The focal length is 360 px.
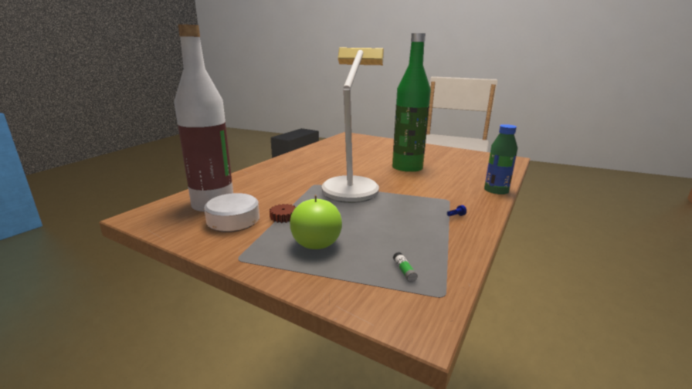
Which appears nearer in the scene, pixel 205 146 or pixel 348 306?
pixel 348 306

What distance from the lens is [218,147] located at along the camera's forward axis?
2.003 ft

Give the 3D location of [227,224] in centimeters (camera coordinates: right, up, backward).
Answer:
(-18.4, -4.7, -56.1)

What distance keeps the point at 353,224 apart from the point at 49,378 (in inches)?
50.94

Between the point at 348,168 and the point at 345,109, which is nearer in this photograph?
the point at 345,109

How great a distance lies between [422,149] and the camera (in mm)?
847

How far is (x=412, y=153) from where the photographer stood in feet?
2.749

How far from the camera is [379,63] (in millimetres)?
727

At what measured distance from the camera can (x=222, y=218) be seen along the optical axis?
55.6cm

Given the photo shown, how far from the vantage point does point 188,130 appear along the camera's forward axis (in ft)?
1.920

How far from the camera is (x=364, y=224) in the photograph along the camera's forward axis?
600mm

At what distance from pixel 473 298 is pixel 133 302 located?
1.595 metres

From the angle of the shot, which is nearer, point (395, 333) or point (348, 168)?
point (395, 333)

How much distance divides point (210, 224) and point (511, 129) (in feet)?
1.872

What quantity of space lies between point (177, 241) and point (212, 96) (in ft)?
0.777

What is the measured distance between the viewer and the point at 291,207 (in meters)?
0.623

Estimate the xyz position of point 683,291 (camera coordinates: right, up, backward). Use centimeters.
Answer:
(157.2, -45.1, -168.2)

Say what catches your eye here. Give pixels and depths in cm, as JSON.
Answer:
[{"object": "gear", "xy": [281, 213], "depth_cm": 60.0}, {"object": "battery", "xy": [405, 267], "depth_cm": 46.2}, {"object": "bottle", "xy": [412, 111], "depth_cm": 80.2}]
